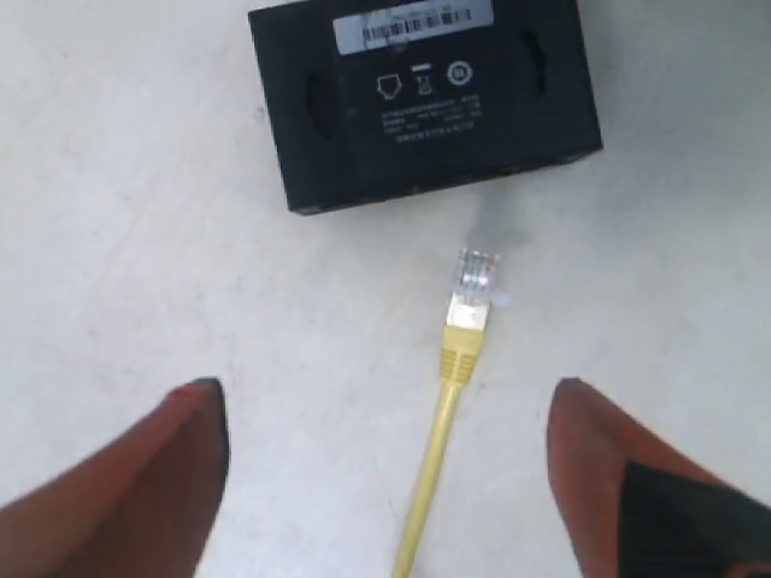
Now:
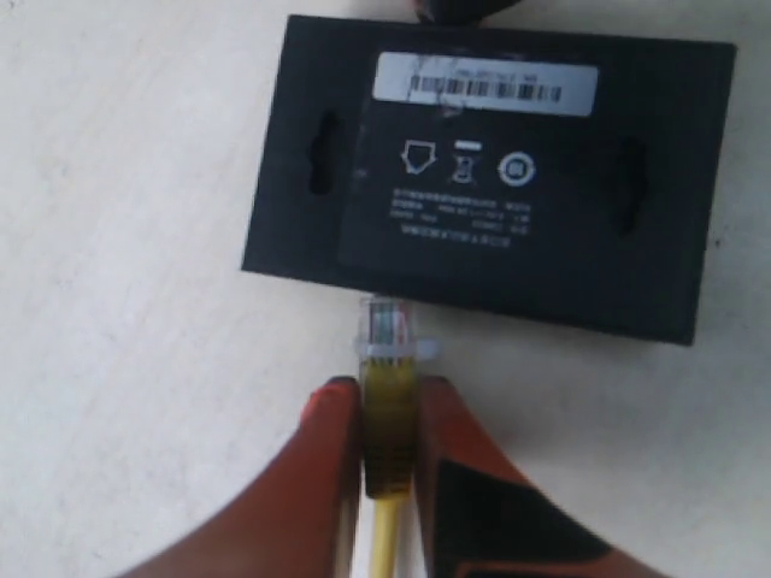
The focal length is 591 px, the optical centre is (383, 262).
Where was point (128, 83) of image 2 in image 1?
out of view
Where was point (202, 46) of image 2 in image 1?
out of view
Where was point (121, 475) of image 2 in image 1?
[146, 306]
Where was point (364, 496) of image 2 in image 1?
on the gripper
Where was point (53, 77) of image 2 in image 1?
out of view
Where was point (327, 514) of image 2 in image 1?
on the gripper
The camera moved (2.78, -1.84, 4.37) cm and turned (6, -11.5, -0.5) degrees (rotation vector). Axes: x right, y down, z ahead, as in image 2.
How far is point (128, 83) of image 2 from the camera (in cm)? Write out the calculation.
Match in image 1: out of view, so can't triangulate
Depth by eye ≈ 15.1 cm
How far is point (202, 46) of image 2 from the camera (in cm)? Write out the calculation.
Match in image 1: out of view, so can't triangulate
Depth by eye ≈ 14.7 cm
